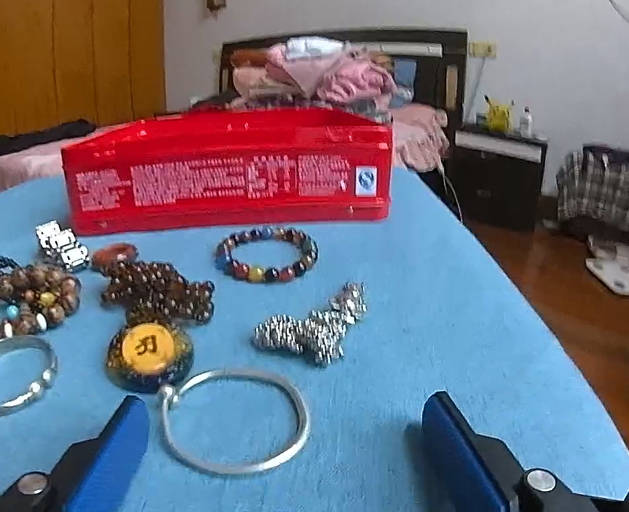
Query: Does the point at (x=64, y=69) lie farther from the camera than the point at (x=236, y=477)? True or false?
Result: true
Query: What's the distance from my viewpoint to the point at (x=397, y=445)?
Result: about 11.0 centimeters
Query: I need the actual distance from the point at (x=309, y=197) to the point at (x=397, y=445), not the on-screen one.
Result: about 20.0 centimeters
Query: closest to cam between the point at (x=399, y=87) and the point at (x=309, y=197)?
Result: the point at (x=309, y=197)
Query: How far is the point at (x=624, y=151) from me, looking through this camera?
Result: about 162.8 centimeters
